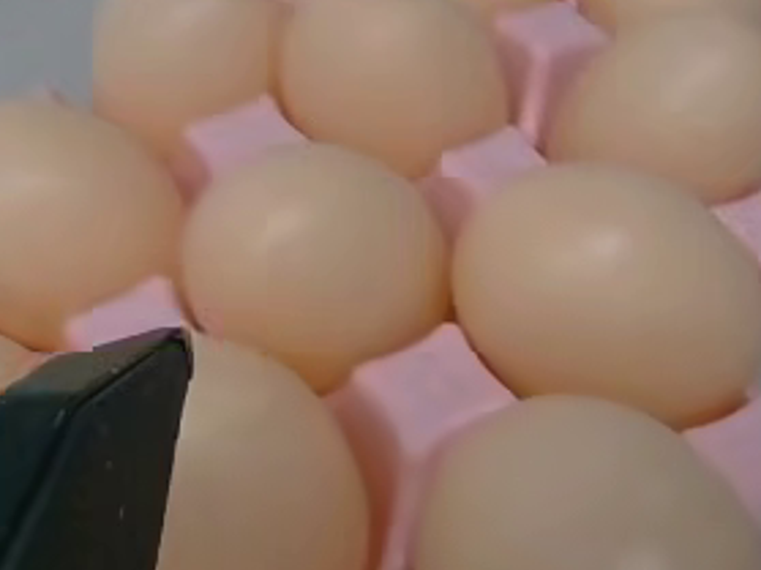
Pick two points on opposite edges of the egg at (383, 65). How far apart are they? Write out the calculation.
Actual size ~ 4.0 cm
Edge pixels: (290, 28), (507, 115)
Apparent size = sqrt((507 - 290)**2 + (115 - 28)**2) = 234 px
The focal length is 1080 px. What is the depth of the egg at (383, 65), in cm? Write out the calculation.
Distance = focal length * actual size / apparent size = 1080 * 4.0 / 234 = 18.5 cm
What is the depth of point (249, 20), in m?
0.193
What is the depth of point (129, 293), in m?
0.155
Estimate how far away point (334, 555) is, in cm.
12.8
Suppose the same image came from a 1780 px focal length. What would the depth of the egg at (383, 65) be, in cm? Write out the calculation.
Distance = focal length * actual size / apparent size = 1780 * 4.0 / 234 = 30.4 cm
